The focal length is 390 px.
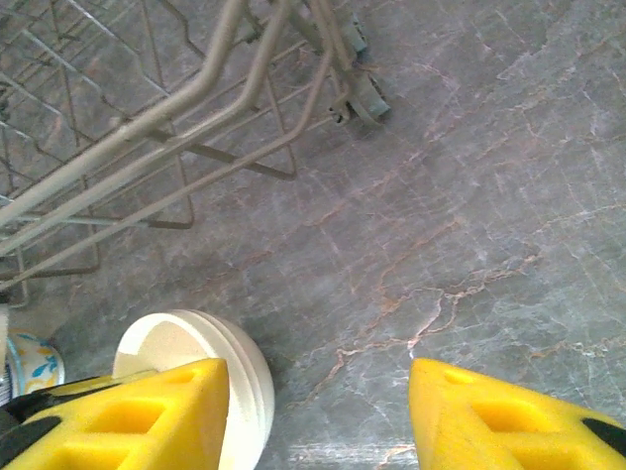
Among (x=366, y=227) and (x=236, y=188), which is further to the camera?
(x=236, y=188)

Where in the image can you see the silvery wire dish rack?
(146, 126)

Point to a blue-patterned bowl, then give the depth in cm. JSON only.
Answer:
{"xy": [32, 362], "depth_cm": 36.0}

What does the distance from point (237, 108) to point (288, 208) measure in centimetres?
14.9

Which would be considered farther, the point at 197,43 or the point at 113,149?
the point at 197,43

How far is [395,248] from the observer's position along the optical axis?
0.244 metres

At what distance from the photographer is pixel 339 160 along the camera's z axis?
26.4cm

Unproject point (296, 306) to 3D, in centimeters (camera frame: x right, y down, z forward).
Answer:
(-1.2, 5.1, 27.5)

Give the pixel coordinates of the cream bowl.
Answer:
(185, 342)

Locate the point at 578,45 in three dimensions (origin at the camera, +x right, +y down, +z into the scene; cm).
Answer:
(14.3, -10.2, 20.3)

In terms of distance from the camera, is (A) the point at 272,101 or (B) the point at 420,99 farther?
(A) the point at 272,101

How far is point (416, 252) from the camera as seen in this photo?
0.238 metres

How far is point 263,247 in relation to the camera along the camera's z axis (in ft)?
0.949

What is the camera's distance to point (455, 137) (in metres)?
0.231

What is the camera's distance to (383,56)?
0.828ft

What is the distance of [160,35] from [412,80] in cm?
24.3

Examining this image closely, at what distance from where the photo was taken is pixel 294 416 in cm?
27.2

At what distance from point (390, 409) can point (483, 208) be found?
0.135 metres

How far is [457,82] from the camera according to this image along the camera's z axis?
231 millimetres

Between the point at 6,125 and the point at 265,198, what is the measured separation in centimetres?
38.6
